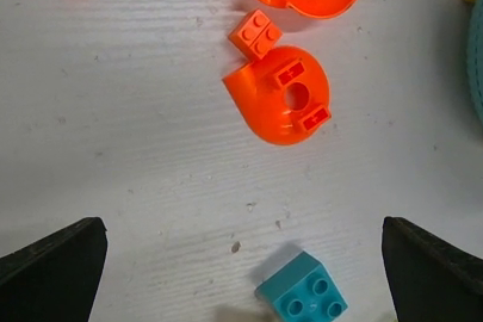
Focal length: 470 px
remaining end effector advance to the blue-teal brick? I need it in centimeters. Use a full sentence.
Looking down the gripper's axis, the fingertips are behind the blue-teal brick by 1.8 centimeters.
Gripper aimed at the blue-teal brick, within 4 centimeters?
no
